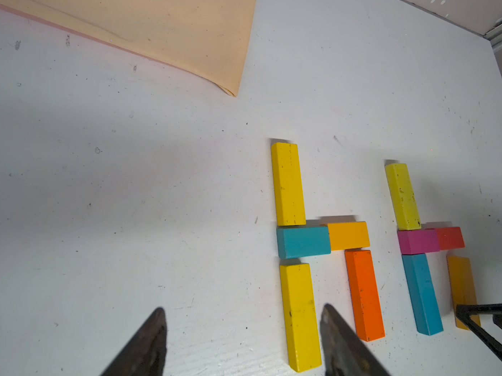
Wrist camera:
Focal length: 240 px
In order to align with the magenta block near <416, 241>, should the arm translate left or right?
I'm going with right.
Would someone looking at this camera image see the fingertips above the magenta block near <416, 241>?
No.
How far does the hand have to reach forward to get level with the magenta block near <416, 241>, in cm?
19.4 cm in the pointing direction.
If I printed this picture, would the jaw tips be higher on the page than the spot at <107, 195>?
No.
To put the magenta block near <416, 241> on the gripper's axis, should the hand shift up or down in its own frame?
Shift down.
